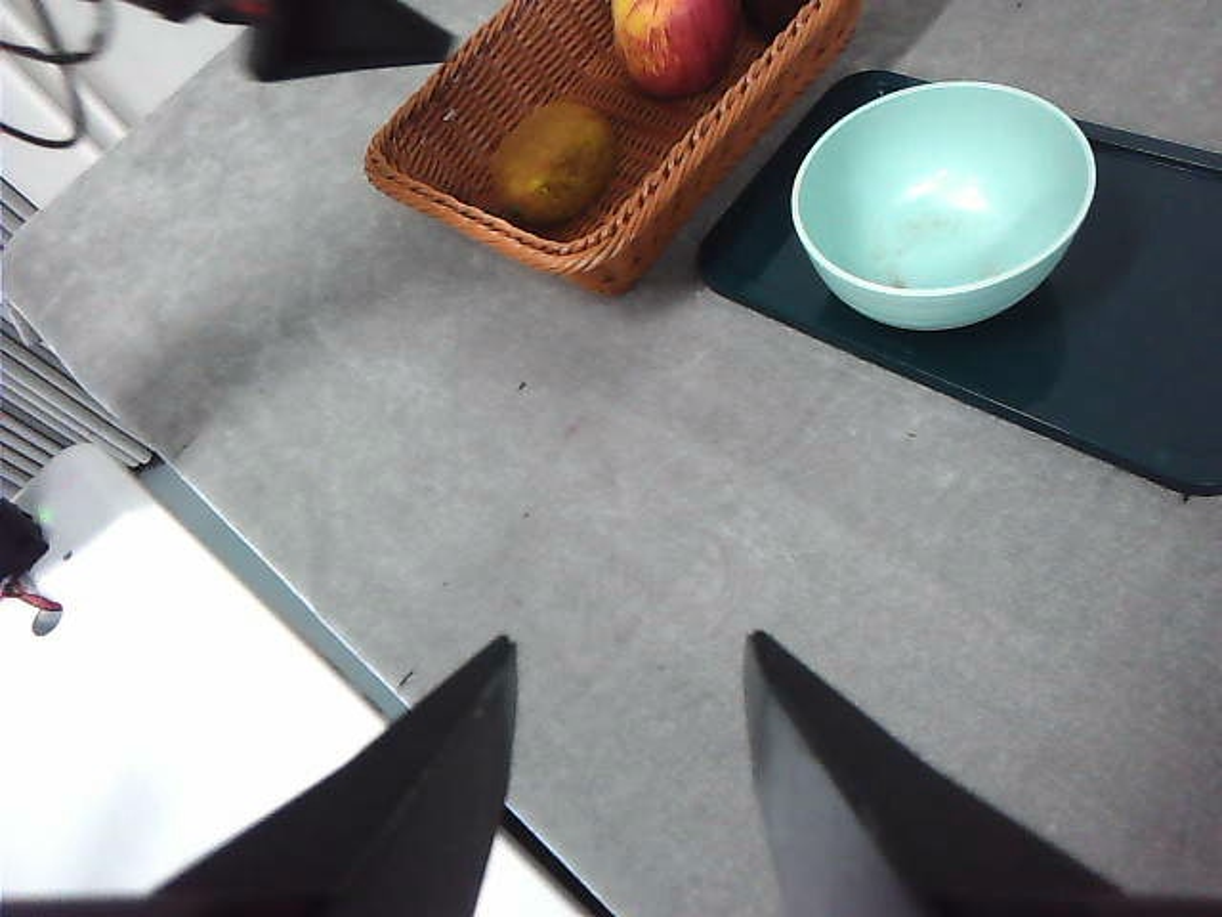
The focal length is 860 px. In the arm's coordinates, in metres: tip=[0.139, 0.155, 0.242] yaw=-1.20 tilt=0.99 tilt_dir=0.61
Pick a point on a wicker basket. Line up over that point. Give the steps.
Wicker basket: at (556, 106)
Spot straight below the gripper: (840, 878)
Offset right in the picture: about -0.093 m
Offset up in the picture: about 0.369 m
Picture right, in the arm's axes = (cos(yaw), sin(yaw)) = (cos(-1.20), sin(-1.20)) = (0.362, -0.932)
Picture up, in the arm's axes = (-sin(yaw), cos(yaw)) = (0.932, 0.362)
Move = offset right * picture right + offset up * picture up = -0.093 * (0.362, -0.932) + 0.369 * (0.932, 0.362) = (0.310, 0.220) m
New position = tip + move = (0.139, 0.155) + (0.310, 0.220) = (0.449, 0.375) m
Length of the move = sqrt(0.310^2 + 0.220^2) = 0.380 m
Lined up before the move (within 0.02 m)? 0.380 >= 0.02, so no
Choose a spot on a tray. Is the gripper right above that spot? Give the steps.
Tray: at (1146, 325)
Spot straight below the gripper: (840, 878)
Offset right in the picture: about 0.155 m
Offset up in the picture: about 0.205 m
Picture right, in the arm's axes = (cos(yaw), sin(yaw)) = (cos(-1.20), sin(-1.20)) = (0.362, -0.932)
Picture up, in the arm's axes = (-sin(yaw), cos(yaw)) = (0.932, 0.362)
Move = offset right * picture right + offset up * picture up = 0.155 * (0.362, -0.932) + 0.205 * (0.932, 0.362) = (0.247, -0.070) m
New position = tip + move = (0.139, 0.155) + (0.247, -0.070) = (0.386, 0.085) m
Length of the move = sqrt(0.247^2 + (-0.070)^2) = 0.257 m
Lined up (within 0.02 m)? 0.257 >= 0.02, so no
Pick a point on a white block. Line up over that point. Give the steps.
White block: at (174, 726)
Spot straight below the gripper: (840, 878)
Offset right in the picture: about -0.301 m
Offset up in the picture: about 0.073 m
Picture right, in the arm's axes = (cos(yaw), sin(yaw)) = (cos(-1.20), sin(-1.20)) = (0.362, -0.932)
Picture up, in the arm's axes = (-sin(yaw), cos(yaw)) = (0.932, 0.362)
Move = offset right * picture right + offset up * picture up = -0.301 * (0.362, -0.932) + 0.073 * (0.932, 0.362) = (-0.041, 0.307) m
New position = tip + move = (0.139, 0.155) + (-0.041, 0.307) = (0.098, 0.462) m
Length of the move = sqrt((-0.041)^2 + 0.307^2) = 0.310 m
Lined up before the move (within 0.02 m)? 0.310 >= 0.02, so no
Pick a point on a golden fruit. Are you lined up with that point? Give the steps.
Golden fruit: at (556, 161)
Spot straight below the gripper: (840, 878)
Offset right in the picture: about -0.095 m
Offset up in the picture: about 0.335 m
Picture right, in the arm's axes = (cos(yaw), sin(yaw)) = (cos(-1.20), sin(-1.20)) = (0.362, -0.932)
Picture up, in the arm's axes = (-sin(yaw), cos(yaw)) = (0.932, 0.362)
Move = offset right * picture right + offset up * picture up = -0.095 * (0.362, -0.932) + 0.335 * (0.932, 0.362) = (0.278, 0.210) m
New position = tip + move = (0.139, 0.155) + (0.278, 0.210) = (0.417, 0.365) m
Length of the move = sqrt(0.278^2 + 0.210^2) = 0.348 m
Lined up (within 0.02 m)? 0.348 >= 0.02, so no
